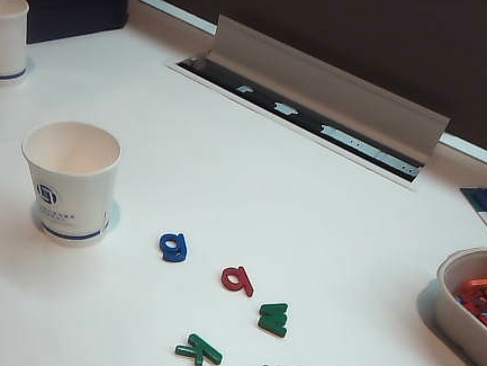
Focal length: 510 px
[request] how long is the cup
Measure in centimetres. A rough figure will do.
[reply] 10 cm.
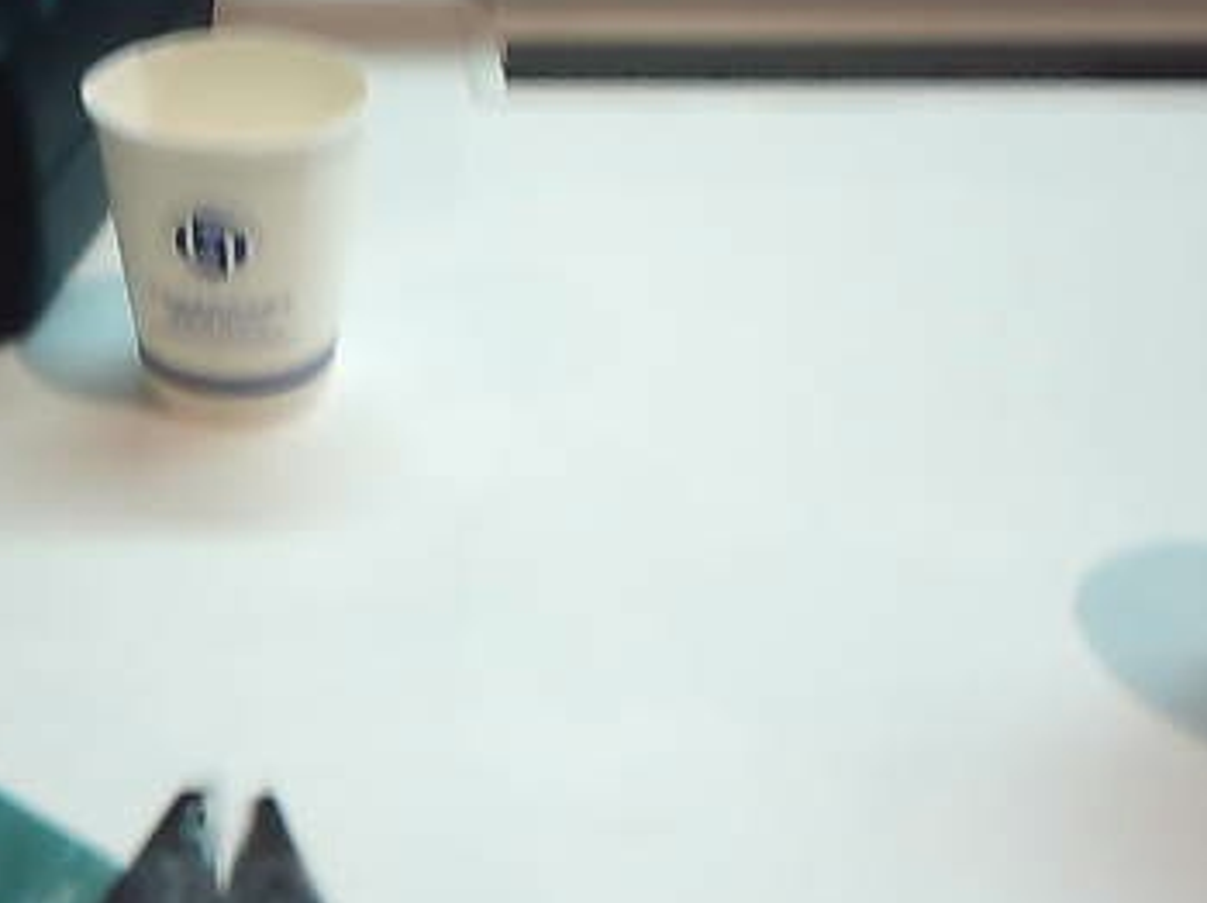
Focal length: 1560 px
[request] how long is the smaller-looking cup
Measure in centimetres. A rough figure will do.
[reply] 10 cm.
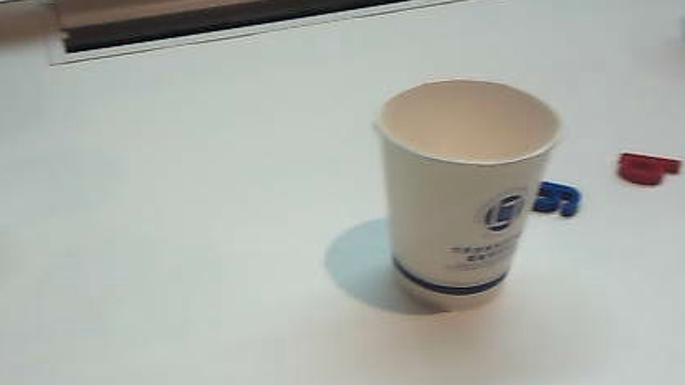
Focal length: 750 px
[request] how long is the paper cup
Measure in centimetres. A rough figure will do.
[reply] 10 cm.
